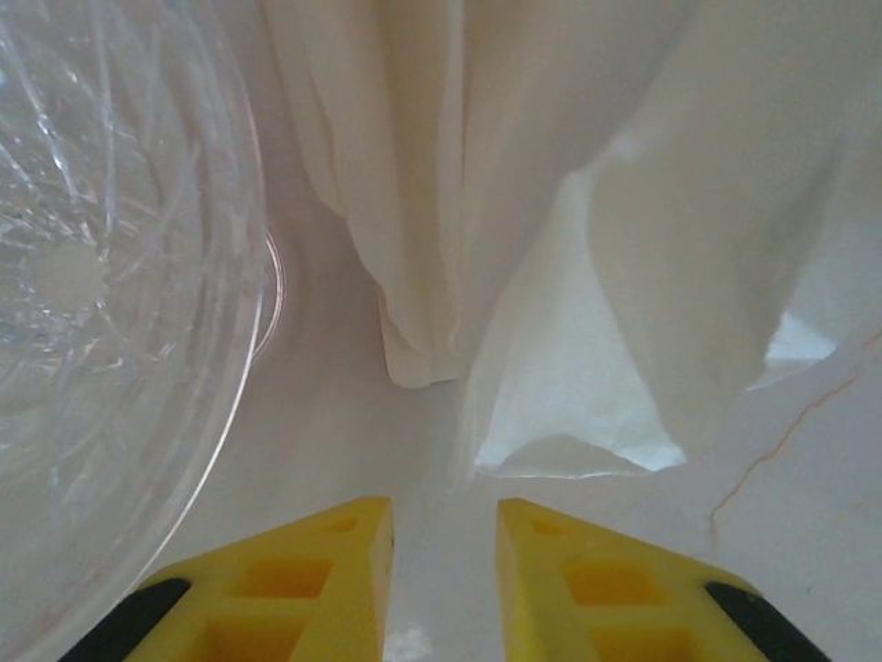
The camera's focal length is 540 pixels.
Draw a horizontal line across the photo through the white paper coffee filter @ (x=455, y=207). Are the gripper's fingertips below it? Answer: yes
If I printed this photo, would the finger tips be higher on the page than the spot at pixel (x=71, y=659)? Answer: yes
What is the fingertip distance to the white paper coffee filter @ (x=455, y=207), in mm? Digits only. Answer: 81
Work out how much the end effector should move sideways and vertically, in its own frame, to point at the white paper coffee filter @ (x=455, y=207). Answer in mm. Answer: right: 2, then up: 37
